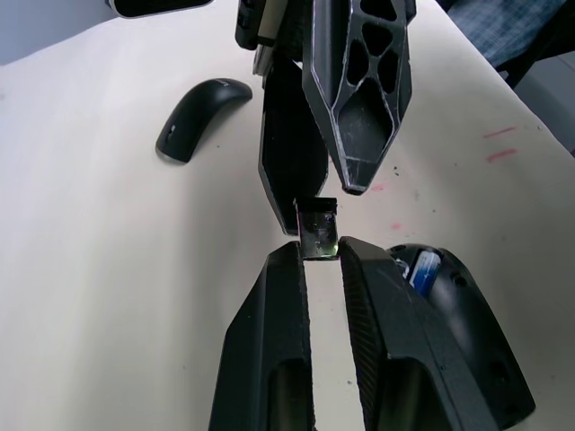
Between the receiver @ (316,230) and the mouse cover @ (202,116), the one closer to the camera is the receiver.
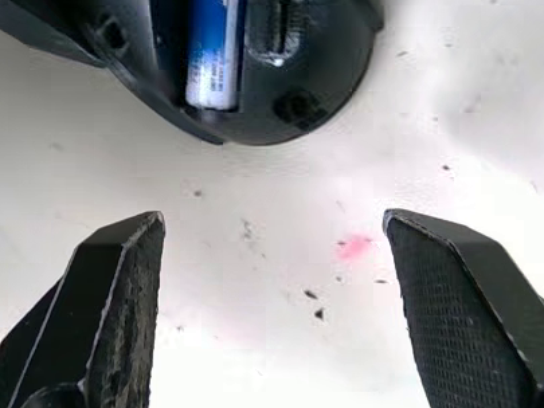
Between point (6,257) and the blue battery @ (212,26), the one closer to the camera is the blue battery @ (212,26).
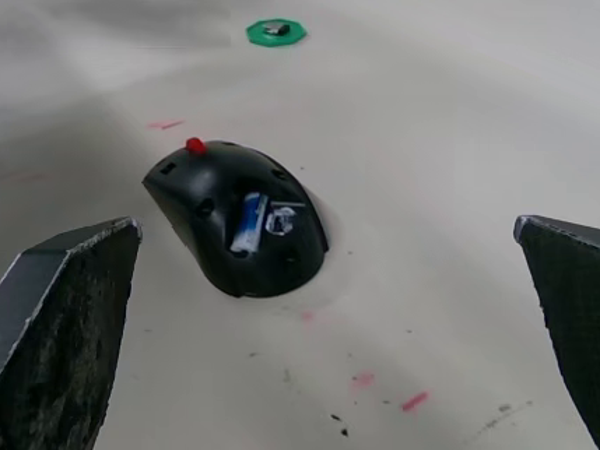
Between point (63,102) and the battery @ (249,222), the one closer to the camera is the battery @ (249,222).
